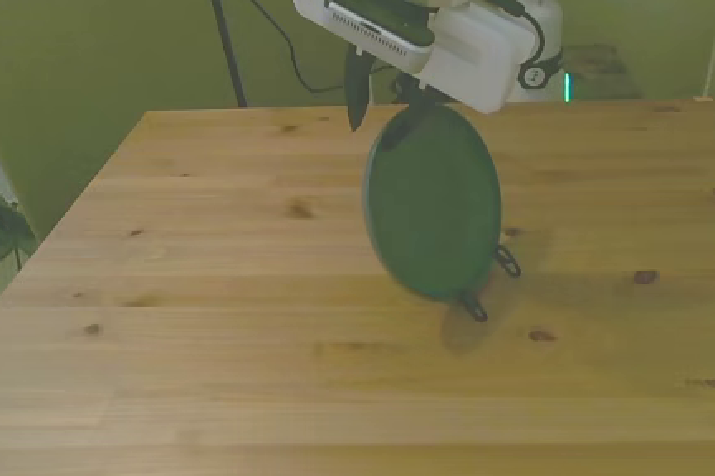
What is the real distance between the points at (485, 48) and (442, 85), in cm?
5.4
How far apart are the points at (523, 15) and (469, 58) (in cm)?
5.4
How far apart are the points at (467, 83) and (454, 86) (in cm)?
1.3
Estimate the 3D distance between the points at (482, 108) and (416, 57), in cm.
6.7
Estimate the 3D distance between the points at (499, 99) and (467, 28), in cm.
6.3
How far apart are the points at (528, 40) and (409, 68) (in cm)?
10.3
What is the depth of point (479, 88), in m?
0.508
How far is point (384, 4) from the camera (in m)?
0.509
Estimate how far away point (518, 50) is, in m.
0.491
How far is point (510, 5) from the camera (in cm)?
47.4
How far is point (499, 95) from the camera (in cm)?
50.5
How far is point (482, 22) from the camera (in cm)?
47.8
